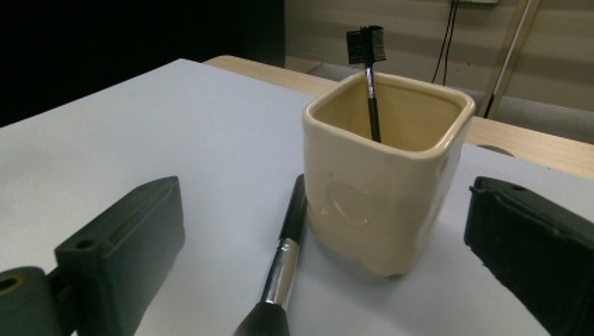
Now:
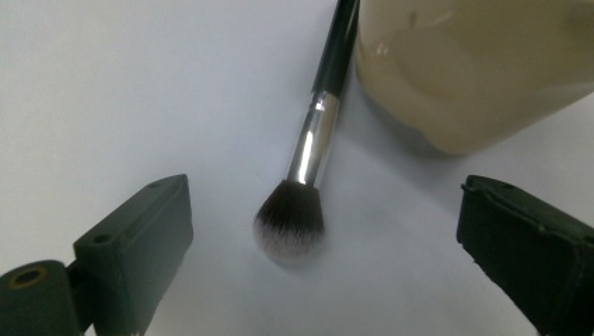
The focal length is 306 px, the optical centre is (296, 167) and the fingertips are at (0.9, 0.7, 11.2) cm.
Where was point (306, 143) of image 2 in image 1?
[275, 274]
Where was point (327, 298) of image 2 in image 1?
out of view
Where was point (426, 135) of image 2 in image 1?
[365, 263]
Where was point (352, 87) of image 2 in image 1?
[308, 237]
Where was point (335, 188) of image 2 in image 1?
[300, 314]
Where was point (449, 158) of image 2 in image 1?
[388, 283]
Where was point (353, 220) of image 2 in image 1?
out of view
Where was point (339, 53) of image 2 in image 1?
[297, 216]
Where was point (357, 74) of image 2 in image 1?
[310, 228]
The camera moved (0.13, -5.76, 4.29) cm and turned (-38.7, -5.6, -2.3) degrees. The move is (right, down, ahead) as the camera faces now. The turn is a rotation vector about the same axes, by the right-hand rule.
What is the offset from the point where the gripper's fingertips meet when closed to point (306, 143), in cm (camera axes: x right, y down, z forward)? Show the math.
Match in image 1: (275, 274)
Lens distortion: small
With the camera's turn undone = (275, 274) rotated by (38.7, 5.6, 2.3) degrees = (306, 59)
Disparity in y = 59 - 143 = -84 px
Pixels from centre = 59 - 167 = -108 px
Depth = (focal length * move down - pixels from centre * move ahead) / disparity = (306 * (-5.76) - (-108) * 4.29) / (-84) = (-1762.56 - (-463.32)) / (-84) = -1299.24 / (-84) = 15.5 cm
Right of the camera = (x - centre x) * depth / focal length = (306 - 296) * 15.5 / 306 = 0.5 cm
Down from the camera = (y - centre y) * depth / focal length = (143 - 167) * 15.5 / 306 = -1.2 cm
From the fingertips = (right, down, depth) - fingertips = (0.5, -1.2, 15.5) - (0.9, 0.7, 11.2) = (-0.4, -1.9, 4.3) cm
If I closed now, would that point be between the fingertips? no
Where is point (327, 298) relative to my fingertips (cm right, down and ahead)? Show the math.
Match in image 1: out of view, so can't triangulate
Depth ≈ 15.5 cm
Right of the camera = (x - centre x) * depth / focal length = (327 - 296) * 15.5 / 306 = 1.6 cm
Down from the camera = (y - centre y) * depth / focal length = (298 - 167) * 15.5 / 306 = 6.6 cm
From the fingertips = (right, down, depth) - fingertips = (1.6, 6.6, 15.5) - (0.9, 0.7, 11.2) = (0.7, 5.9, 4.3) cm
If I closed now, would that point be between the fingertips? no
